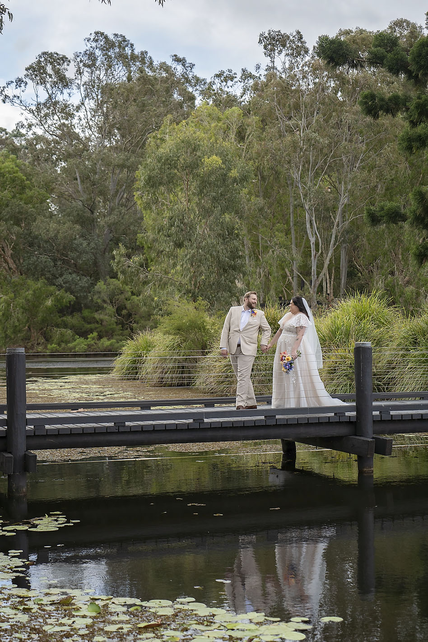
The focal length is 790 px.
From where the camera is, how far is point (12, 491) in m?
8.34

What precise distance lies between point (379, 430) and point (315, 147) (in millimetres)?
31591

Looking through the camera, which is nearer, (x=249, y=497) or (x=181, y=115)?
(x=249, y=497)

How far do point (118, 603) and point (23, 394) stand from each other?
3592mm

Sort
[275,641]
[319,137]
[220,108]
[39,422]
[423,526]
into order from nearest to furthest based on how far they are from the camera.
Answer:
[275,641] → [423,526] → [39,422] → [319,137] → [220,108]

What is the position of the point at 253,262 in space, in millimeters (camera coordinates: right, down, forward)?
(2215, -3215, 43750)

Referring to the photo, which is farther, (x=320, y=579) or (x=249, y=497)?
(x=249, y=497)

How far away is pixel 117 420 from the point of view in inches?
344

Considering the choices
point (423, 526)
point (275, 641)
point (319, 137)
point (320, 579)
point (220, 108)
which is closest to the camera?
point (275, 641)

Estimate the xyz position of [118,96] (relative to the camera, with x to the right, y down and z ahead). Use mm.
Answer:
(-6332, -14864, 52344)

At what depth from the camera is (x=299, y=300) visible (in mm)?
10148

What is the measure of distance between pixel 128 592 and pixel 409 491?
4.36 meters

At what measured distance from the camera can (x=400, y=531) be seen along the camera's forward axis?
7.14 m

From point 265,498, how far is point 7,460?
275cm

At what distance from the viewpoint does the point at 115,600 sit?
205 inches

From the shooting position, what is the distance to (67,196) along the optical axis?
176ft

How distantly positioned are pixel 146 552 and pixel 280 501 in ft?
7.27

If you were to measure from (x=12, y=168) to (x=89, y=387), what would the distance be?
32.7 m

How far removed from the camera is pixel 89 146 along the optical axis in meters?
54.1

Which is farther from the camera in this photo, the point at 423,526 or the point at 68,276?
the point at 68,276

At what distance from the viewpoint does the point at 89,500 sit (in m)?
8.40

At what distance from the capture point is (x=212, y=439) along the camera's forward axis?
9.00m

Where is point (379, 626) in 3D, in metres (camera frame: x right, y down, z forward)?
(1.00, 1.84, 4.76)
